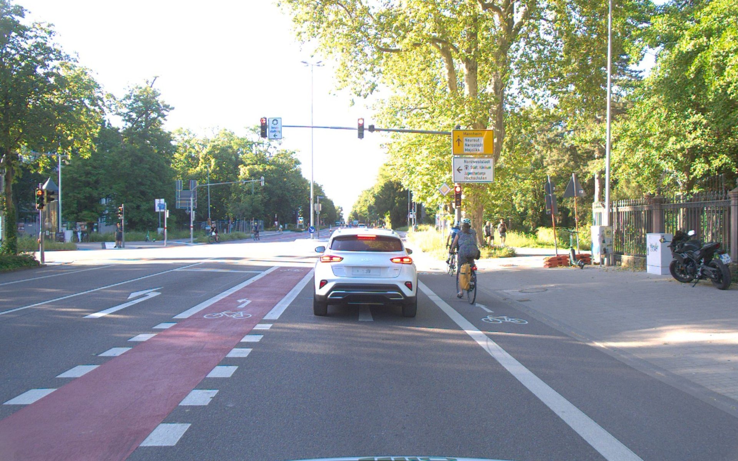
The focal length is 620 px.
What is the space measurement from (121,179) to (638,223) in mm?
58810

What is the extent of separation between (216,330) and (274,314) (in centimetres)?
180

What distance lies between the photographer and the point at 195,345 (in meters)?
7.90

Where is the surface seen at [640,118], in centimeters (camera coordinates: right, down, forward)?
(890, -346, 2083)

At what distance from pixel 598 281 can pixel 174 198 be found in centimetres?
6053

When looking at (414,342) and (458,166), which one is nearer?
(414,342)

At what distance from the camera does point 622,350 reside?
8216 millimetres

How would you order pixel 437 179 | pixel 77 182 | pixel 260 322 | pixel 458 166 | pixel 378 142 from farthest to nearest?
pixel 77 182 > pixel 378 142 > pixel 437 179 > pixel 458 166 > pixel 260 322

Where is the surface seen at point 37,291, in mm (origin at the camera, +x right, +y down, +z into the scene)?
(-8135, 1477, 14959)

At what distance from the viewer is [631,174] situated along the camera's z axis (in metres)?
20.6

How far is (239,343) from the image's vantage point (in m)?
8.07

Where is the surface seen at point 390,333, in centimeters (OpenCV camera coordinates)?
(22, 149, 913)

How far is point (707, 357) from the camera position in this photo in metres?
7.49

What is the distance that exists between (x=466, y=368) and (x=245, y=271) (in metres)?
14.6

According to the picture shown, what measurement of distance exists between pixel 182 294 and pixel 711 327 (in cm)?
1036

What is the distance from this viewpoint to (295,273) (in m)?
19.8

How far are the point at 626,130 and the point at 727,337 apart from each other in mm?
13687

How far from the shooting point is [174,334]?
8802 mm

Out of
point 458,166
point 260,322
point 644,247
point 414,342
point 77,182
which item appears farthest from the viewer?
point 77,182

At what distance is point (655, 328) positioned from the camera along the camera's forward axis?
9.36m

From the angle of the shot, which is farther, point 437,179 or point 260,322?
point 437,179

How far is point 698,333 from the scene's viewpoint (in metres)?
8.88

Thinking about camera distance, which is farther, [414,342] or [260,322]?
[260,322]
